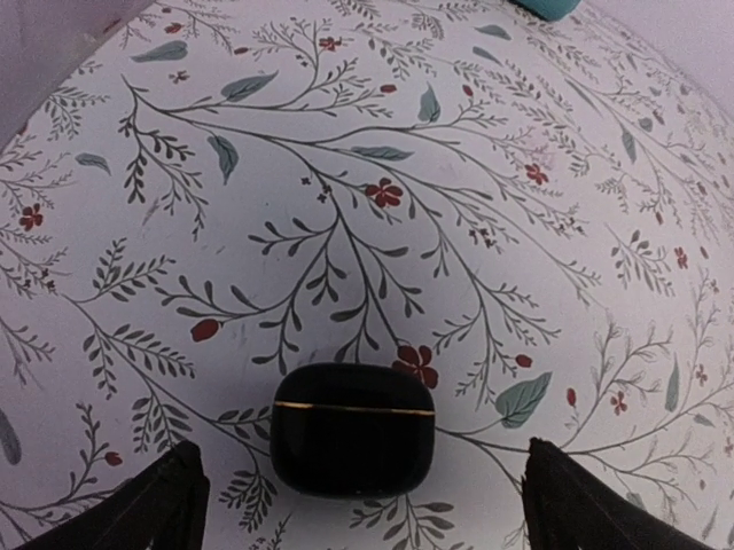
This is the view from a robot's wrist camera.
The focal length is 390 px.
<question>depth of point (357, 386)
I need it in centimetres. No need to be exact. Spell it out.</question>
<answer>twelve centimetres</answer>
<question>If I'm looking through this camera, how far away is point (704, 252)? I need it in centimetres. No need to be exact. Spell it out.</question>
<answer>twenty-one centimetres</answer>
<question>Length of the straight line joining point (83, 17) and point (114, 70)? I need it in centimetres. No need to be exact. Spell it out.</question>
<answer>eleven centimetres</answer>
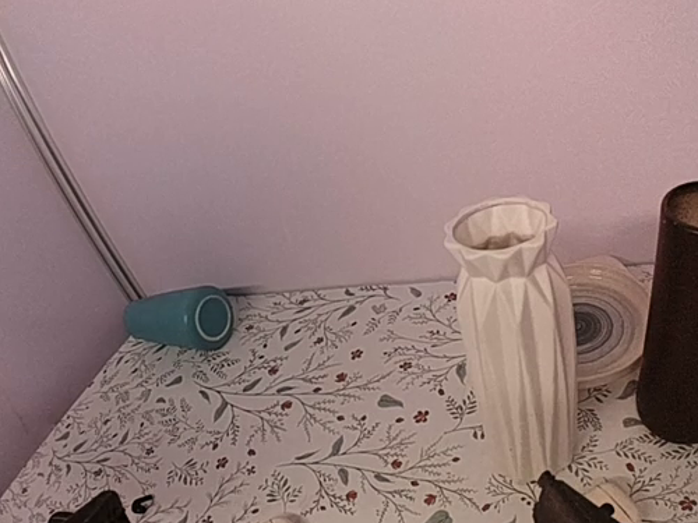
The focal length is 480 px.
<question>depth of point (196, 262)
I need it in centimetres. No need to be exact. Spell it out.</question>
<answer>eighty-two centimetres</answer>
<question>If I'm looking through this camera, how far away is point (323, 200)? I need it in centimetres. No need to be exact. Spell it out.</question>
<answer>sixty-five centimetres</answer>
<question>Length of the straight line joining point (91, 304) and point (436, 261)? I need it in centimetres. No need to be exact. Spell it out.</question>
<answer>sixty-seven centimetres</answer>
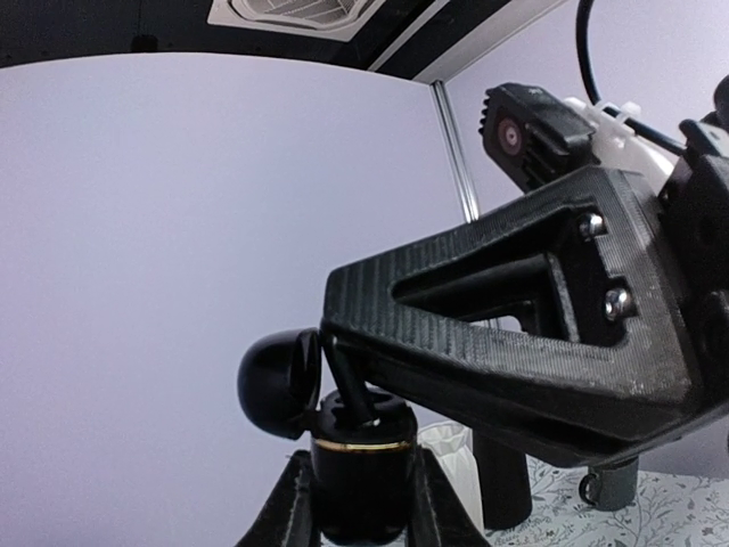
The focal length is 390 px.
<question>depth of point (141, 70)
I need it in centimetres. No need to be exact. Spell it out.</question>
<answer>fifty-nine centimetres</answer>
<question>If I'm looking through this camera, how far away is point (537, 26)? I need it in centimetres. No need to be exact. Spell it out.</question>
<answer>sixty-six centimetres</answer>
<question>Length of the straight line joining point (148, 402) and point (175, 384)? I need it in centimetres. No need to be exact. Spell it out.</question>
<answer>six centimetres</answer>
